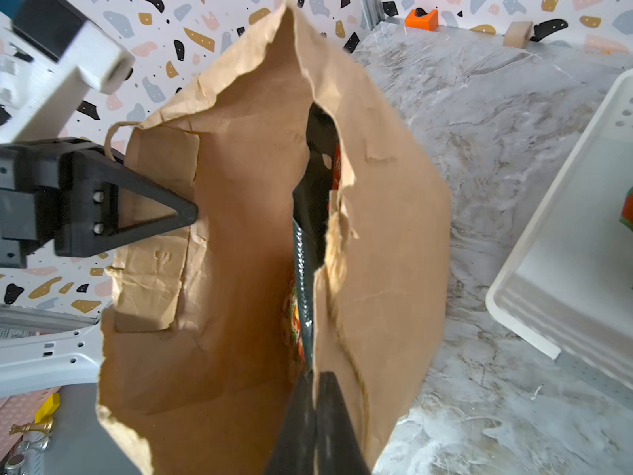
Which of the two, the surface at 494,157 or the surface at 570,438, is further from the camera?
The surface at 494,157
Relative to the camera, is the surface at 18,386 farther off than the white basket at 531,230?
Yep
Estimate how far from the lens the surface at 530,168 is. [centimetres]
Around 36.1 centimeters
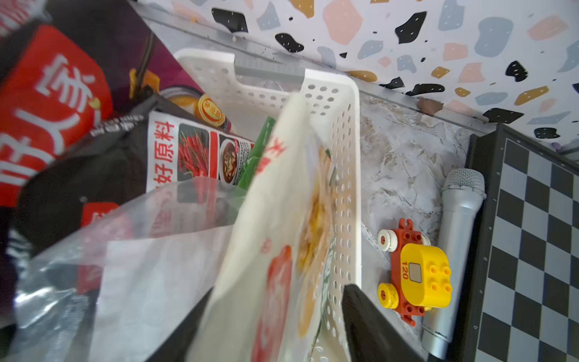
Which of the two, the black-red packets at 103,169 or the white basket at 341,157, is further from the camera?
The white basket
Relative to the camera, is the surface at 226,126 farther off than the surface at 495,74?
Nope
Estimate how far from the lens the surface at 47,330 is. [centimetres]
Around 9.1 centimeters
